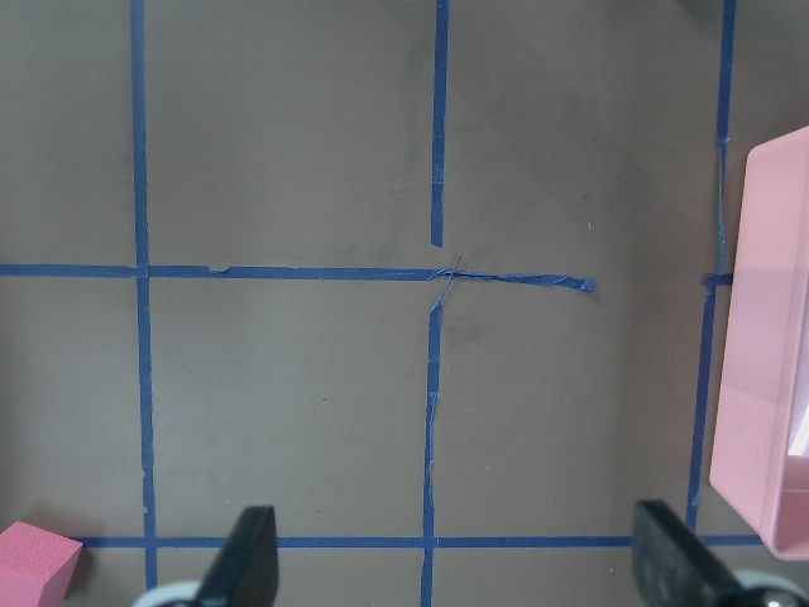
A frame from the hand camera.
The pink tray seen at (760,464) — how far ahead of the fingertips along the approach axis? A rough figure will do. Answer: 275 millimeters.
Is the pink tray left or right of the robot hand? Answer: Right.
